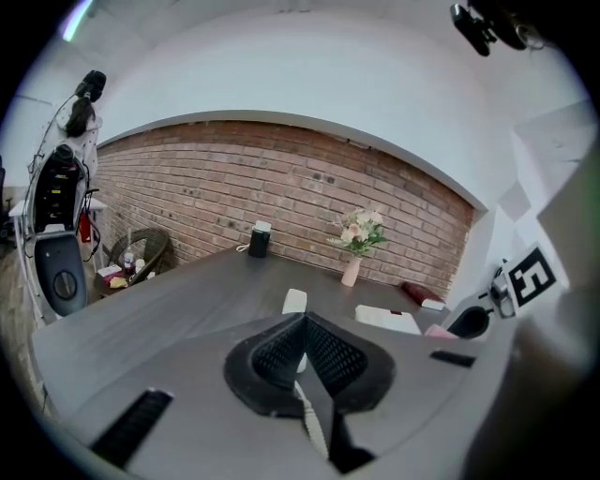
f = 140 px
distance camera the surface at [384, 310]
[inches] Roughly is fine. Roughly 11 inches.
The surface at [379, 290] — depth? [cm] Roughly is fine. Roughly 60 centimetres.
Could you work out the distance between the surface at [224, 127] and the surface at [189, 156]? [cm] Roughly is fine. Roughly 29 centimetres.
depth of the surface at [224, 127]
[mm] Roughly 654 millimetres.
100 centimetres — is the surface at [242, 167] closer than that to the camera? Yes.
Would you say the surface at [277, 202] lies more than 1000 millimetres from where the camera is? No.
